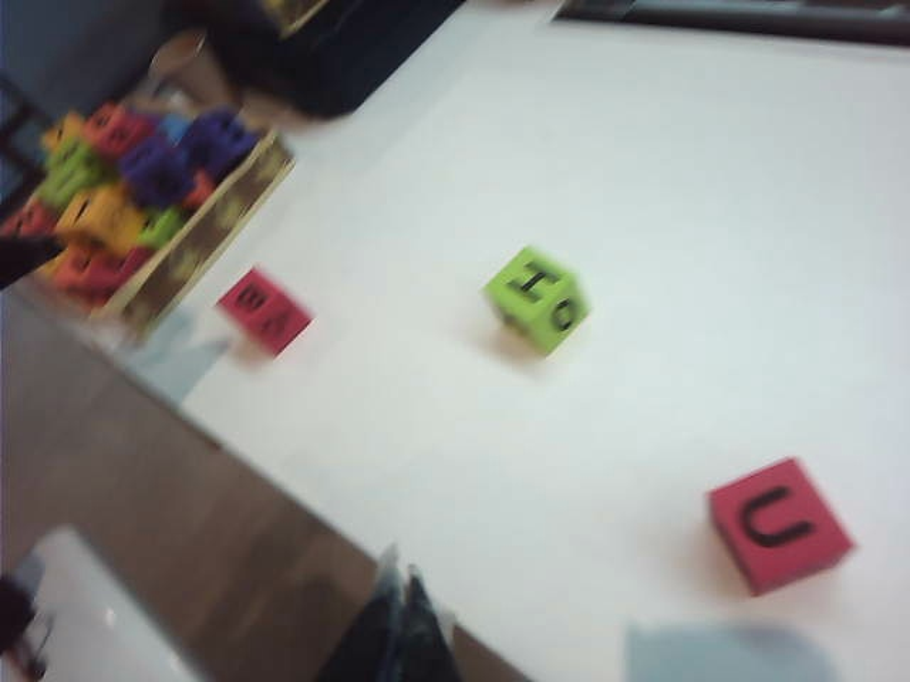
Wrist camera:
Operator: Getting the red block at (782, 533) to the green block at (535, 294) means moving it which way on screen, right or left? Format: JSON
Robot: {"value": "left"}
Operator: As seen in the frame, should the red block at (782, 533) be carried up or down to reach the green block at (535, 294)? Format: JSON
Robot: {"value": "up"}
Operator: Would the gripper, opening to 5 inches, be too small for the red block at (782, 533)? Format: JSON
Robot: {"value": false}
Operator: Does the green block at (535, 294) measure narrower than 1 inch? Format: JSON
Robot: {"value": false}
